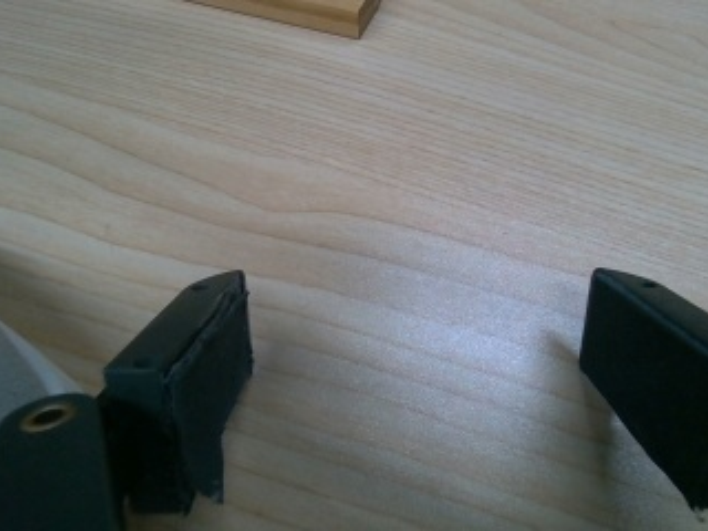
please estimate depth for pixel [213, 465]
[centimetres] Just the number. 7.4
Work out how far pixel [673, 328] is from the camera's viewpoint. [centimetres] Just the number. 6.6
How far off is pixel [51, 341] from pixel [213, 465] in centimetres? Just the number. 6.1
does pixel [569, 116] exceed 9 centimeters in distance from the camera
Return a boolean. True
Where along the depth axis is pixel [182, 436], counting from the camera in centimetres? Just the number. 6.4
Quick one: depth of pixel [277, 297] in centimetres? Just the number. 11.5
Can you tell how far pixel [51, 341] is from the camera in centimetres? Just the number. 11.1
